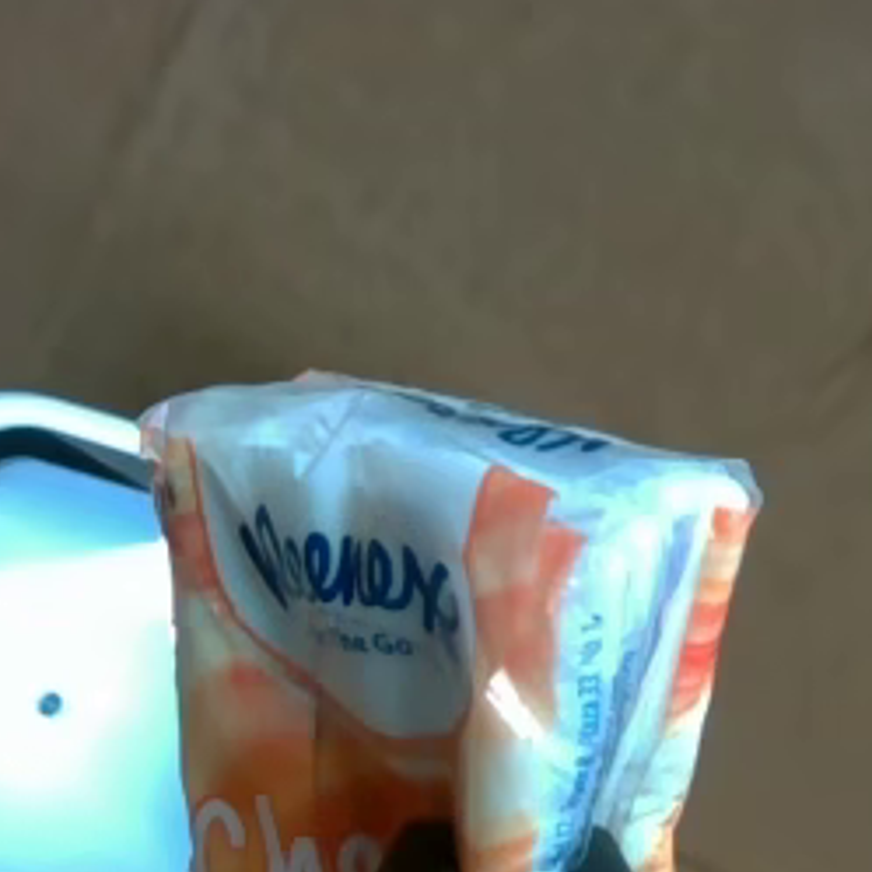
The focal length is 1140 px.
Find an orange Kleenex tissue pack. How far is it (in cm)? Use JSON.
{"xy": [457, 562], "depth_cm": 8.5}
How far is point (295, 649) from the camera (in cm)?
9.6
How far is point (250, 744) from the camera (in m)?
0.101
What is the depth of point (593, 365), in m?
0.254
